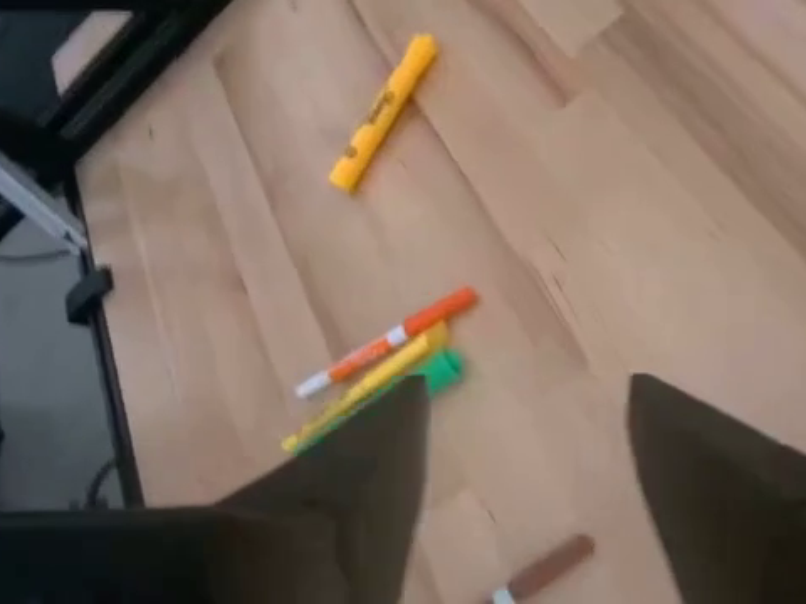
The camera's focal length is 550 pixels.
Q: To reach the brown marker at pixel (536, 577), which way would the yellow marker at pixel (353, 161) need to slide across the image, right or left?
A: Right.
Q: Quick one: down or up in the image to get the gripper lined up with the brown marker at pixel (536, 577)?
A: Down.
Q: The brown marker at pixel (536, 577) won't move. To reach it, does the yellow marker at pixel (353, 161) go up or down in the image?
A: Down.
